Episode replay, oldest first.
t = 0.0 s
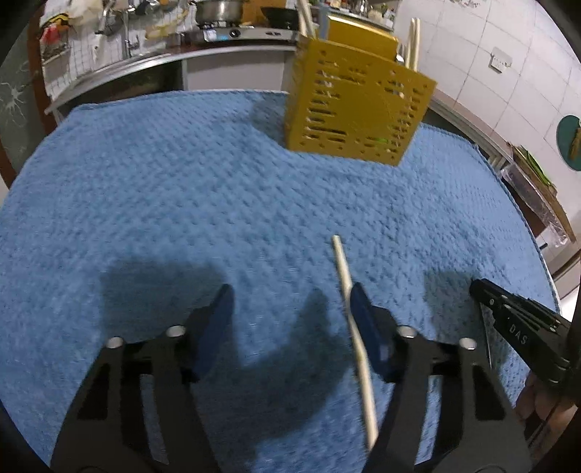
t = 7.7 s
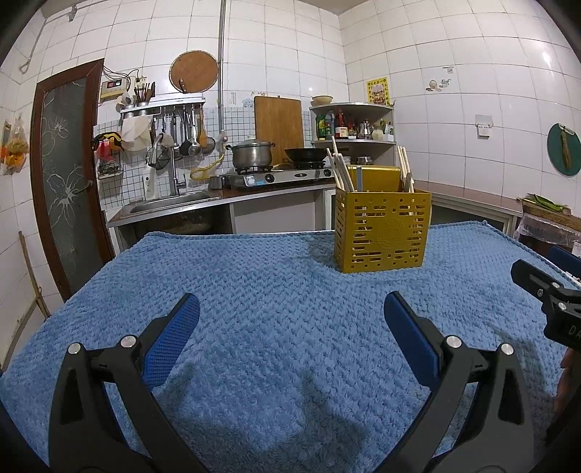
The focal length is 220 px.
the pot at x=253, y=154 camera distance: 123.4 centimetres.
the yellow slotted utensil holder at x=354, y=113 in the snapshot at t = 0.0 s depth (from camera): 20.5 centimetres.
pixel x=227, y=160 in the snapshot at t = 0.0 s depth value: 21.3 centimetres.
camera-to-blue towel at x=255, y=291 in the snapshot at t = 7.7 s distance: 30.5 centimetres.
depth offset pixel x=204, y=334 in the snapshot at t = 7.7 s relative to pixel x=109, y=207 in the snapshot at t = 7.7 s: -92.3 centimetres.
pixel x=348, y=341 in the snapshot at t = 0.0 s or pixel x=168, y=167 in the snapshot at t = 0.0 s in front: Pixel x=348, y=341 in the snapshot at t = 0.0 s.
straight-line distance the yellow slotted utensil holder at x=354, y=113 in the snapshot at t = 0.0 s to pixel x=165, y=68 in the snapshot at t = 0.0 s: 95.7 centimetres.
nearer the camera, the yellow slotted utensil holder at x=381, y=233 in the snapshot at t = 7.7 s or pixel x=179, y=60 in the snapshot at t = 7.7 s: The yellow slotted utensil holder at x=381, y=233 in the snapshot at t = 7.7 s.
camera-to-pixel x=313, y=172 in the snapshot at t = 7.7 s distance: 135.4 centimetres.
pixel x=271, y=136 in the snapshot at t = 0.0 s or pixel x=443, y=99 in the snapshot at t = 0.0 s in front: Pixel x=271, y=136 in the snapshot at t = 0.0 s.
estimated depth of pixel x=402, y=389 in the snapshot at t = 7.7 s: 14.0 centimetres.
